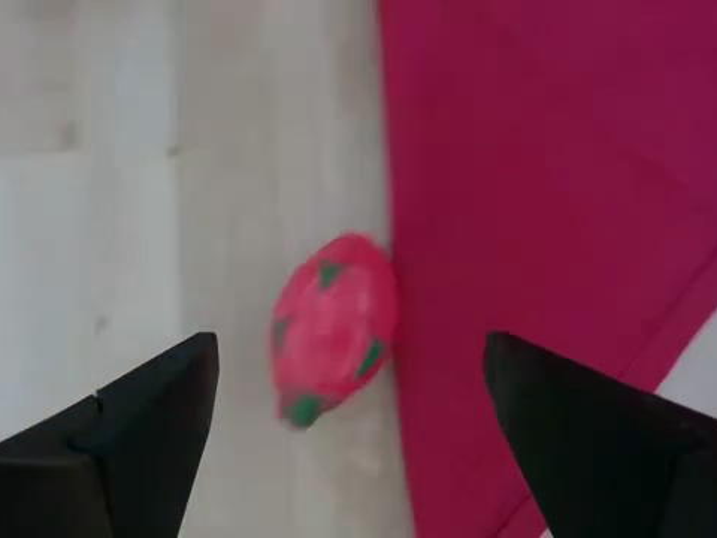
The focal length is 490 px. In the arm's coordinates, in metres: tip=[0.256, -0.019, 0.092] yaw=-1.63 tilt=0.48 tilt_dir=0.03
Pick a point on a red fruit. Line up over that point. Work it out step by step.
Red fruit: pixel (333, 311)
Where the gripper would land: (349, 350)
Offset right in the image ≈ -0.005 m
Offset up in the image ≈ 0.013 m
Image right, in the arm's axes = (cos(yaw), sin(yaw)) = (cos(-1.63), sin(-1.63)) = (-0.059, -0.998)
Image up, in the arm's axes = (-sin(yaw), cos(yaw)) = (0.998, -0.059)
Move = offset right * image right + offset up * image up = -0.005 * (-0.059, -0.998) + 0.013 * (0.998, -0.059) = (0.013, 0.004) m
New position = tip + move = (0.256, -0.019) + (0.013, 0.004) = (0.269, -0.015) m
Distance to move = sqrt(0.013^2 + 0.004^2) = 0.014 m
Lined up before moving (within 0.02 m)? 0.014 < 0.02, so yes
